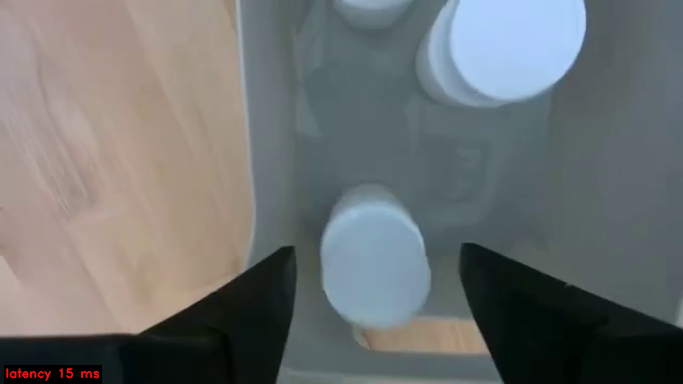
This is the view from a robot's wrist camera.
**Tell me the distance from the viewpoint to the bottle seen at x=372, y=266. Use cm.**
10.7

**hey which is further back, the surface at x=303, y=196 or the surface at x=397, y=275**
surface at x=303, y=196

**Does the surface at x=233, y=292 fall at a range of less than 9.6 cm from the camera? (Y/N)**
Y

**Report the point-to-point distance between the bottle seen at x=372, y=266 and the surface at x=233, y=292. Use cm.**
4.7

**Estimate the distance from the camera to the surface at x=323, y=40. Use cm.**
16.7

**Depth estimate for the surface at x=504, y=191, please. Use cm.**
17.8

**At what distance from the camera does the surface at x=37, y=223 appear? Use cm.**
20.4

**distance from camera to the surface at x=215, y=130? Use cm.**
18.3

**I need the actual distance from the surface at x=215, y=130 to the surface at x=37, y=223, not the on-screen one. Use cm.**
12.7

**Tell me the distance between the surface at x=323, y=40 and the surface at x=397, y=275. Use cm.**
12.0

